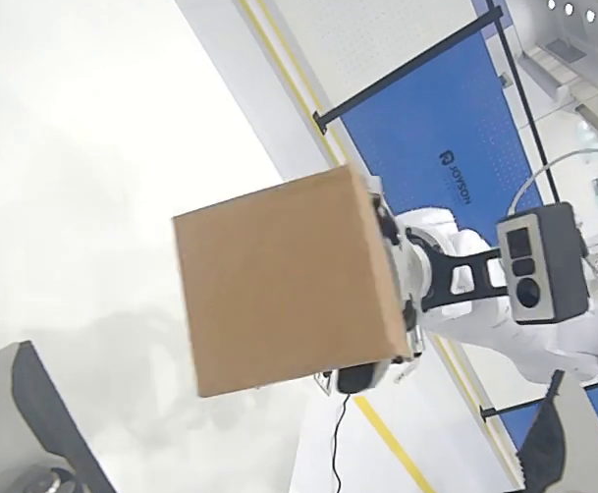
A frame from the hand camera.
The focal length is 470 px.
Measure the surface at 403,161 to the surface at 386,437, straight line.
(A) 1.78 m
(B) 0.89 m

(A) 1.78 m

How far back from the lens is the surface at 348,450?
(A) 3.46 m
(B) 0.90 m
(C) 0.46 m
(D) 1.77 m

(D) 1.77 m

how far behind the surface at 386,437, depth-wise, is the surface at 403,161?
(A) 1.02 m
(B) 1.87 m

(A) 1.02 m

Is the surface at 447,304 in excess of 0.2 m from the lens?
(A) No
(B) Yes

(B) Yes

Which has the larger distance to the camera, the surface at 348,88 or the surface at 510,437?
(A) the surface at 348,88
(B) the surface at 510,437

(B) the surface at 510,437

How much distance separates the camera from the surface at 461,394?
(A) 1.85 m
(B) 3.67 m
(C) 2.60 m

(B) 3.67 m

